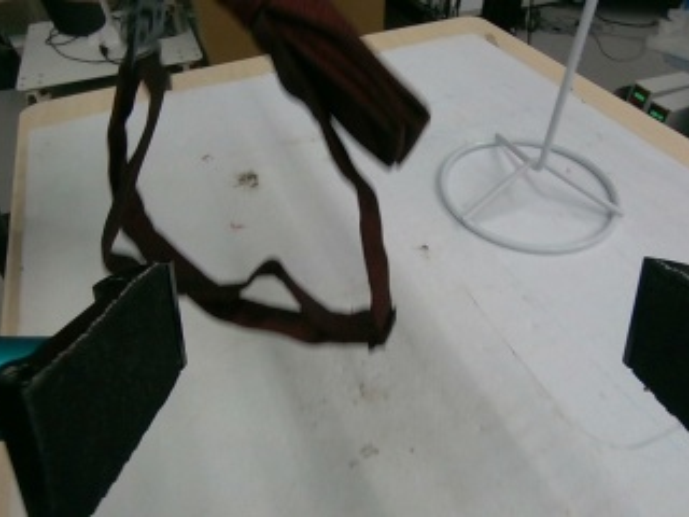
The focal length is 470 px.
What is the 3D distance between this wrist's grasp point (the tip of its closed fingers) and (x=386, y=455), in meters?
0.15

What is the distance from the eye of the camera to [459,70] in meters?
0.51

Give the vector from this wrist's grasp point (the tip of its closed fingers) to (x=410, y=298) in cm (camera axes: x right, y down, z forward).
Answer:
(3.1, 1.9, 18.5)

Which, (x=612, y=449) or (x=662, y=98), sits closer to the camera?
(x=612, y=449)

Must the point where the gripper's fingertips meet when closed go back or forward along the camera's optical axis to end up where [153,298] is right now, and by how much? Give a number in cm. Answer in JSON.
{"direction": "back", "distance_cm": 3.2}

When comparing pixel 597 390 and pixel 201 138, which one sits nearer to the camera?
pixel 597 390

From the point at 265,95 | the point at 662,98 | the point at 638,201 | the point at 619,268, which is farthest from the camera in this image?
the point at 662,98

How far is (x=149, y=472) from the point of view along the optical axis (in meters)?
0.23

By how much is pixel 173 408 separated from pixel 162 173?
0.718 ft

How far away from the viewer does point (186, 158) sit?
40.9 cm

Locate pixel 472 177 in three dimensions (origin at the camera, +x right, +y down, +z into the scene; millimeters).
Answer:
(104, -66, 379)

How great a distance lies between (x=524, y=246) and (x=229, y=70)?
0.38 meters

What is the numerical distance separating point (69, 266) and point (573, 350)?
33.4 cm

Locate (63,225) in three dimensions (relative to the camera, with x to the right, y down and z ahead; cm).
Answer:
(-21.4, -2.5, 35.9)

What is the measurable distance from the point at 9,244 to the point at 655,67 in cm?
230.1

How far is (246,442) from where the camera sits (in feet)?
0.78

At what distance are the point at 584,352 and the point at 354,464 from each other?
14.7 cm

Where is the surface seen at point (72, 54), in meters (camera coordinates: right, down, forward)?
(-1.163, -0.870, 2.005)

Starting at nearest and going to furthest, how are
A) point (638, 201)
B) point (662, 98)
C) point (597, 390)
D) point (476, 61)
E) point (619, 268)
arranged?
point (597, 390)
point (619, 268)
point (638, 201)
point (476, 61)
point (662, 98)

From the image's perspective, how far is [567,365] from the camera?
261 millimetres

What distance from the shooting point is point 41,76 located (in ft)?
6.18

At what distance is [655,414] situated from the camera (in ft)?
0.79

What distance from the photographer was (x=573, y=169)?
38.4cm

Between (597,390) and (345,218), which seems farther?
(345,218)

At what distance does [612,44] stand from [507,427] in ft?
7.79

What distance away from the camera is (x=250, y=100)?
477mm

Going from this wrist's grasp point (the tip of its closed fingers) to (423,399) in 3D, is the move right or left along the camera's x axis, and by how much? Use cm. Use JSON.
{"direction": "right", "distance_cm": 3.1}
